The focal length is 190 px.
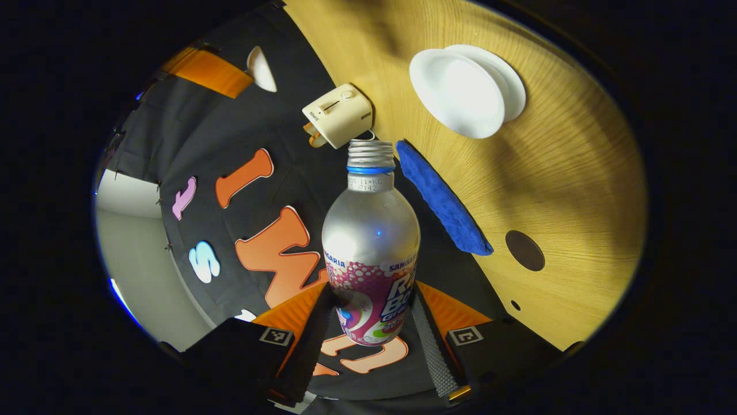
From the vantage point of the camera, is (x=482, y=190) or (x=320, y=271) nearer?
(x=482, y=190)

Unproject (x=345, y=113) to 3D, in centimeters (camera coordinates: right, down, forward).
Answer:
(-5.4, -26.6, 37.7)

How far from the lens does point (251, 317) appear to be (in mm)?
498

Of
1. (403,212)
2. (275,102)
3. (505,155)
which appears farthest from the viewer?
(275,102)

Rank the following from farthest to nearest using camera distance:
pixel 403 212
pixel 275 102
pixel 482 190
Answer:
pixel 275 102
pixel 482 190
pixel 403 212

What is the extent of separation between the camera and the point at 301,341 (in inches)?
2.54

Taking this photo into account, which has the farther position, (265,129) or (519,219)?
(265,129)

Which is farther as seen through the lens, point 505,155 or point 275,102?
point 275,102

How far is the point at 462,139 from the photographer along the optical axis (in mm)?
213

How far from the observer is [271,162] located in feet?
1.973

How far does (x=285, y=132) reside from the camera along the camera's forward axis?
22.39 inches

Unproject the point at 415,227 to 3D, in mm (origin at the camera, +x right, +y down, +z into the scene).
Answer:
(27, 10, 100)

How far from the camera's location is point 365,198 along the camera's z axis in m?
0.091

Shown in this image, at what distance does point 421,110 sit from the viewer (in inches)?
9.61

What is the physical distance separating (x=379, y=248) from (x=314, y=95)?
27.01 inches

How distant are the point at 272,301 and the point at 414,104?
28.81 inches

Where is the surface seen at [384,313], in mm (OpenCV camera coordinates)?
(11, 77, 107)

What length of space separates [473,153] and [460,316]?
0.228 m

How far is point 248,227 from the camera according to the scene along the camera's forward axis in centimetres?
58.8

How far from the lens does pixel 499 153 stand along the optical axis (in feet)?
0.533

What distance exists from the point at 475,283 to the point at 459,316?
511 mm

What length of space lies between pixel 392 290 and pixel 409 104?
0.307 meters

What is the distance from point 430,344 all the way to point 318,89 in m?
0.759
